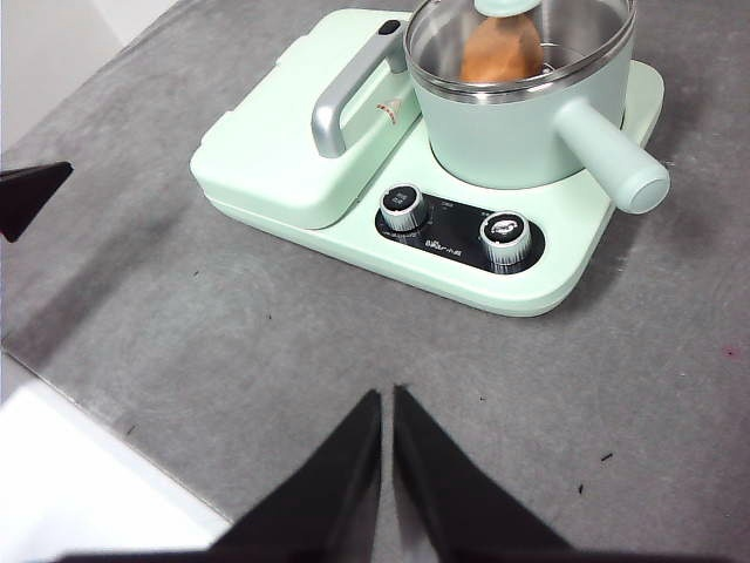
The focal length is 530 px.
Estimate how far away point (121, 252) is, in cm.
57.1
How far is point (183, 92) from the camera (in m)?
0.736
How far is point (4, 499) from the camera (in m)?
0.431
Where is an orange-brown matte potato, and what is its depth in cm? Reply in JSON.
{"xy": [500, 53], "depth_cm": 36.4}
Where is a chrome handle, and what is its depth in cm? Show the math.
Position in the image: (353, 88)
Endpoints: (316, 144), (403, 27)
Size in pixels = sqrt((403 - 316)^2 + (144 - 27)^2) = 146 px
True size: about 12.2 cm
Distance from the camera = focal length * true size / size in pixels = 530 * 12.2 / 146 = 44.3 cm
